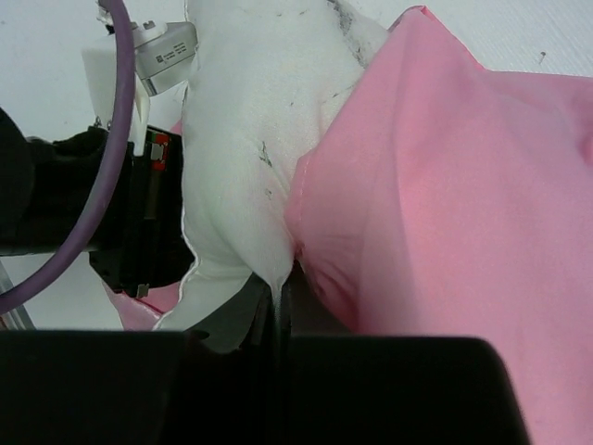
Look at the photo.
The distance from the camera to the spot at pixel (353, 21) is 0.166 m.
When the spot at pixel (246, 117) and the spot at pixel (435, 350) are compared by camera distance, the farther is the spot at pixel (246, 117).
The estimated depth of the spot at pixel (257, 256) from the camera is 0.125 m.
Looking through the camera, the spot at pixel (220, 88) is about 0.145 m away.
